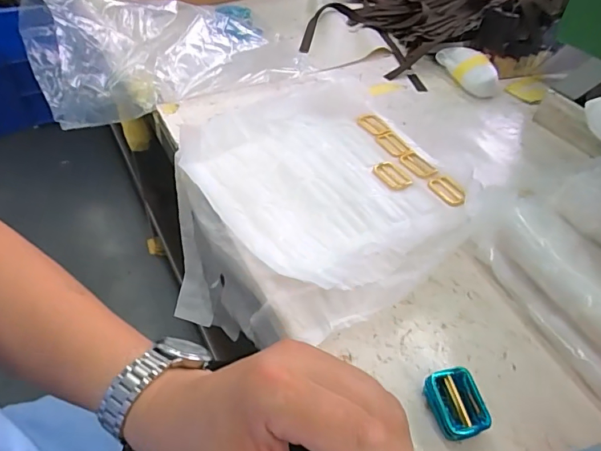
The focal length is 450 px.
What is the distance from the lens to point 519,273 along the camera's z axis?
406 mm

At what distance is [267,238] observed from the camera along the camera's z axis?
425 mm

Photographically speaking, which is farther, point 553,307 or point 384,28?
point 384,28

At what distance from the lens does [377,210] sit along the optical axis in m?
0.472

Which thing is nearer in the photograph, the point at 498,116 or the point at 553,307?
the point at 553,307

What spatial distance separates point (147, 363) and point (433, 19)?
0.756 metres

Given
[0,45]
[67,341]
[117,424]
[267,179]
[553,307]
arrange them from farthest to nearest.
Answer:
[0,45], [267,179], [553,307], [67,341], [117,424]

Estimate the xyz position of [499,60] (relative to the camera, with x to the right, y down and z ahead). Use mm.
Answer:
(309, -256, 699)

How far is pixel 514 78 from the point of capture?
0.722 meters

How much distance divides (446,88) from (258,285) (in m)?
0.473

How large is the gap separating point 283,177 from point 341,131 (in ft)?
0.418

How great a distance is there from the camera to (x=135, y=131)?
1092mm

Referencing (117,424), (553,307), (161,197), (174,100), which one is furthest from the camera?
(161,197)

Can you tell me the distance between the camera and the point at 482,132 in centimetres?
61.6

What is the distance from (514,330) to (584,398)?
0.225 ft

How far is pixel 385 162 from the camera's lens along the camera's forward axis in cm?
53.5

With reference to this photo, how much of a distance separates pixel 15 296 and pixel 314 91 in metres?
0.427

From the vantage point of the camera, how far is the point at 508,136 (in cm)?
61.0

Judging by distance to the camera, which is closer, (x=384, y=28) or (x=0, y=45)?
(x=384, y=28)

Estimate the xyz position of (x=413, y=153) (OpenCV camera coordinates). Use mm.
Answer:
(137, -87, 547)

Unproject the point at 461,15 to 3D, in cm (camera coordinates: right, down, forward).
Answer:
(28.1, -36.6, 78.7)

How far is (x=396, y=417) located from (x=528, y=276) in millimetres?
241

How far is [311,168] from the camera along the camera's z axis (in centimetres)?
50.8
